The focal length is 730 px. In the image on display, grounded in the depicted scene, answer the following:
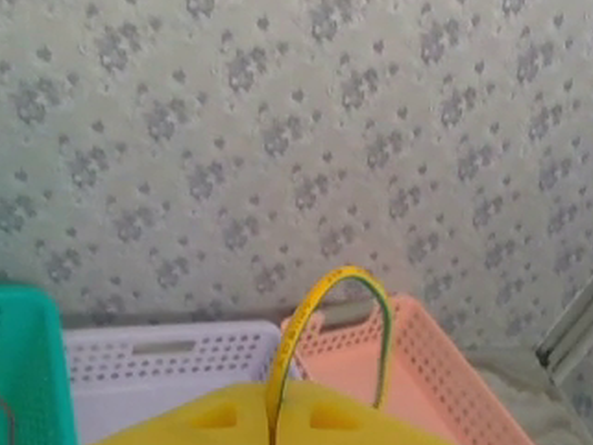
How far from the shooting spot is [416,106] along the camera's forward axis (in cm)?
72.6

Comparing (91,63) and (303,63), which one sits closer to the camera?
(91,63)

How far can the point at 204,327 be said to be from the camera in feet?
2.533

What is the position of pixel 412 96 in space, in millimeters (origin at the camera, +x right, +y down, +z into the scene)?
(115, -125, 717)

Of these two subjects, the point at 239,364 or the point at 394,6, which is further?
the point at 239,364

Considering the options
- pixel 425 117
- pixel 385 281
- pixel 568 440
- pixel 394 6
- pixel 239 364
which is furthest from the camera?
pixel 568 440

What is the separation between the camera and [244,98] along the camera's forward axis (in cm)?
66.3

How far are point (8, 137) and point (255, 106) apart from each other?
0.224 m

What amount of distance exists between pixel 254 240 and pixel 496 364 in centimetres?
43.6

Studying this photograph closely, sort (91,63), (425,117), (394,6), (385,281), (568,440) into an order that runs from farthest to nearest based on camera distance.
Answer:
(568,440), (385,281), (425,117), (394,6), (91,63)

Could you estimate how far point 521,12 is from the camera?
0.681 m

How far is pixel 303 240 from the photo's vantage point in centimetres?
81.4

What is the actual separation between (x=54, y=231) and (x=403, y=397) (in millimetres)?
465

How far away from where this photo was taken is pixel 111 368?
0.746 metres

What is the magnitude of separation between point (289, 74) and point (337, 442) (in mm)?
603

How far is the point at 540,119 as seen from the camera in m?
0.786

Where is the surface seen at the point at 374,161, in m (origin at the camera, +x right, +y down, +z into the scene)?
(0.081, -0.065, 0.762)

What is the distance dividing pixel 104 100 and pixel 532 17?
1.349 ft

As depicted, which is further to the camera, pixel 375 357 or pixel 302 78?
pixel 375 357

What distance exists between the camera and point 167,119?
2.146ft

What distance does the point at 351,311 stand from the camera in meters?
0.887

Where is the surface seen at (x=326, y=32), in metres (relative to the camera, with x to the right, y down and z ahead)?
(0.026, -0.170, 0.638)

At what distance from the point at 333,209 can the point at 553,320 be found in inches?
17.85
